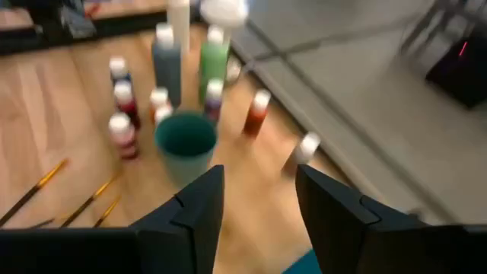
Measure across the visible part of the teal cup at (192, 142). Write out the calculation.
Real size: about 7.9 cm
Opposite edges: (163, 159), (215, 130)
Size in pixels = sqrt((215 - 163)^2 + (159 - 130)^2) = 60 px
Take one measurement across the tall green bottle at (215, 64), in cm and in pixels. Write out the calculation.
Real size: about 4.6 cm
Opposite edges: (200, 63), (226, 66)
Size in pixels = sqrt((226 - 200)^2 + (66 - 63)^2) = 26 px
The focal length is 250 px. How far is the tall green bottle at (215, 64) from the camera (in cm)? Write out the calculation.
Distance = focal length * real size / size in pixels = 250 * 4.6 / 26 = 44.2 cm
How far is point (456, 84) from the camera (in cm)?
217.0
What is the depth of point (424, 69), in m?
2.453
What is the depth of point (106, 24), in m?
0.611
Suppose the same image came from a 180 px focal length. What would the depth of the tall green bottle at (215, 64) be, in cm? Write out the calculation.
Distance = focal length * real size / size in pixels = 180 * 4.6 / 26 = 31.8 cm
